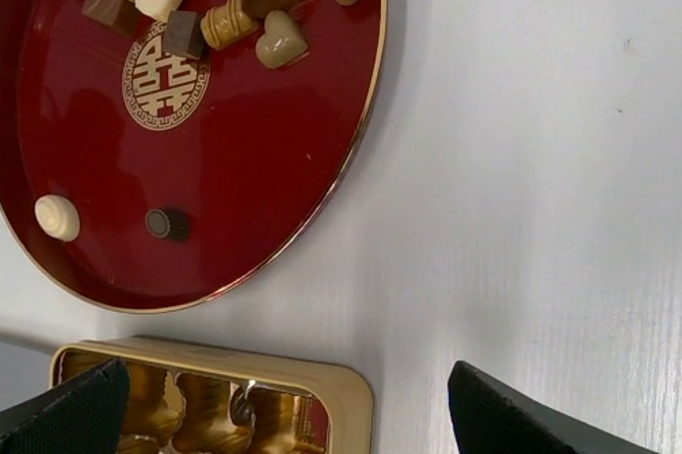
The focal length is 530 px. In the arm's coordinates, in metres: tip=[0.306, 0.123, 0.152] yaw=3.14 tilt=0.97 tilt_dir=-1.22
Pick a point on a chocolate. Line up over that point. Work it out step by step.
Chocolate: pixel (183, 39)
Going straight down, the gripper lands at: (412, 345)
Offset right in the image: about -0.126 m
Offset up in the image: about 0.174 m
Image right, in the arm's axes = (cos(yaw), sin(yaw)) = (cos(3.14), sin(3.14)) = (-1.000, 0.002)
Image up, in the arm's axes = (-sin(yaw), cos(yaw)) = (-0.002, -1.000)
Move = offset right * image right + offset up * image up = -0.126 * (-1.000, 0.002) + 0.174 * (-0.002, -1.000) = (0.126, -0.174) m
Goal = tip + move = (0.306, 0.123) + (0.126, -0.174) = (0.432, -0.051) m
Distance to move = sqrt(0.126^2 + (-0.174)^2) = 0.215 m
Lined up before moving (within 0.02 m)? 0.215 >= 0.02, so no
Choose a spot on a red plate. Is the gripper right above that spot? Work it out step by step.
Red plate: pixel (75, 128)
Going straight down, the gripper lands at: (412, 345)
Offset right in the image: about -0.234 m
Offset up in the image: about 0.145 m
Image right, in the arm's axes = (cos(yaw), sin(yaw)) = (cos(3.14), sin(3.14)) = (-1.000, 0.002)
Image up, in the arm's axes = (-sin(yaw), cos(yaw)) = (-0.002, -1.000)
Move = offset right * image right + offset up * image up = -0.234 * (-1.000, 0.002) + 0.145 * (-0.002, -1.000) = (0.234, -0.145) m
Goal = tip + move = (0.306, 0.123) + (0.234, -0.145) = (0.540, -0.022) m
Distance to move = sqrt(0.234^2 + (-0.145)^2) = 0.275 m
Lined up (within 0.02 m)? 0.275 >= 0.02, so no
